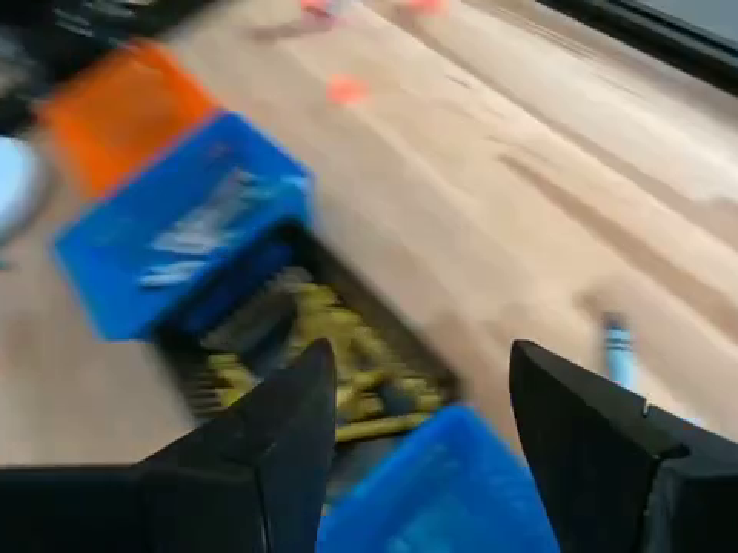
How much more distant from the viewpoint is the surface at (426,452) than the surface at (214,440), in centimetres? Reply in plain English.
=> The distance from the camera to the surface at (426,452) minus the distance to the surface at (214,440) comes out to 15.0 cm.
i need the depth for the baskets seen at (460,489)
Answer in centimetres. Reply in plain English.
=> From where the picture was taken, the baskets seen at (460,489) are about 24.1 cm away.
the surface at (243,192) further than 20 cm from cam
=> Yes
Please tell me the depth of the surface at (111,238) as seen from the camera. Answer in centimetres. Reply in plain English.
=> From where the picture was taken, the surface at (111,238) is about 36.1 cm away.
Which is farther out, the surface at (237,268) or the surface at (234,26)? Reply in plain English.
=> Checking the surface at (237,268) against the surface at (234,26), the farther from the camera turns out to be the surface at (234,26).
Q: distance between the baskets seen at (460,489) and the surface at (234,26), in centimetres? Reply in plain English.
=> The baskets seen at (460,489) and the surface at (234,26) sit about 51.1 cm from each other.
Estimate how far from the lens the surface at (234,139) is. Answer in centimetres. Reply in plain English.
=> The distance from the camera to the surface at (234,139) comes out to 37.7 cm.
